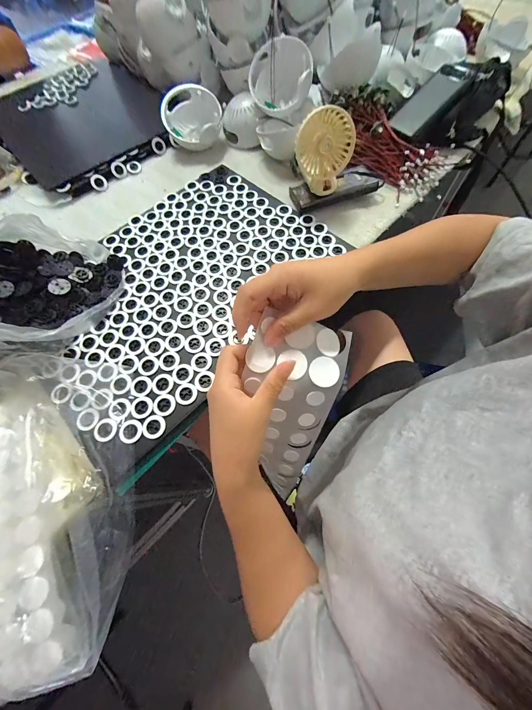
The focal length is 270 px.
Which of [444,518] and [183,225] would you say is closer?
[444,518]

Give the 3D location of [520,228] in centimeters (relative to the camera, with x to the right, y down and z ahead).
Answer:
(27.0, -13.4, 29.0)

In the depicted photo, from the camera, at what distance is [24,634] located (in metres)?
0.263

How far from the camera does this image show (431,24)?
65.5cm

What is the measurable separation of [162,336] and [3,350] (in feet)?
0.616

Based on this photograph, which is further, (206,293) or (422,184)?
(422,184)

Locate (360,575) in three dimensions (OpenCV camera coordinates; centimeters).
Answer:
(6.8, 16.0, 19.9)

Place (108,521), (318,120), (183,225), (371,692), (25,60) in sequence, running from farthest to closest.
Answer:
(25,60) > (183,225) > (318,120) > (108,521) > (371,692)

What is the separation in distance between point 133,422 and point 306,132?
47.1cm

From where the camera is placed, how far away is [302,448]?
0.306m

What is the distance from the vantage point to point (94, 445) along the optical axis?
332mm

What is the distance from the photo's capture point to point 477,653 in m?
0.127

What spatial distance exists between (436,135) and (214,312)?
2.205 ft

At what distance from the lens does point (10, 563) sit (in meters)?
0.286

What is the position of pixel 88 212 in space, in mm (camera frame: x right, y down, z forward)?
(-336, -269, 516)

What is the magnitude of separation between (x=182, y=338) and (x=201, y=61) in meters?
0.593

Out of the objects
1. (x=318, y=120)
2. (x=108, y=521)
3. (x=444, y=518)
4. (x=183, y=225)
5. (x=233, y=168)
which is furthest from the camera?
(x=233, y=168)

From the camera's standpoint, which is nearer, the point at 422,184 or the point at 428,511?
the point at 428,511

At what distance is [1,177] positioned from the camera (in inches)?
21.62

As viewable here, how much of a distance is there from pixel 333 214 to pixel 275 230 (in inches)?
4.53

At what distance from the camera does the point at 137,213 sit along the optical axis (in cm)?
49.5

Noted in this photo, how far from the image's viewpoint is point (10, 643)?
26.0 centimetres

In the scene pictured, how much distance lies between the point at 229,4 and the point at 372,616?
2.627 feet
